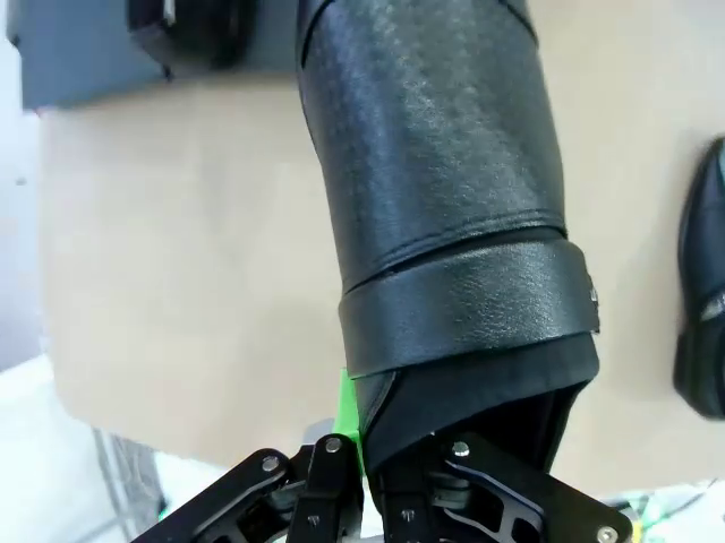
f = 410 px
Camera distance of the spot at x=329, y=361?
Answer:
about 0.379 metres
Distance of the spot at x=257, y=214 from the lens?
Answer:
about 0.363 metres
Are the camera and the spot at x=273, y=190 separated by more than 0.7 metres?
Answer:
no
Estimate the true distance between the spot at x=656, y=263 and the spot at x=154, y=281.
Answer:
about 0.502 metres
How far away does the spot at x=656, y=263 sit from the point where this was shot?
Answer:
about 0.329 metres
How far into the scene is the spot at x=112, y=216, counting from the camera?
Answer:
about 0.380 metres
Tell me how far into the scene the spot at x=198, y=84 sits, measured from the camera.
Answer:
about 0.346 metres
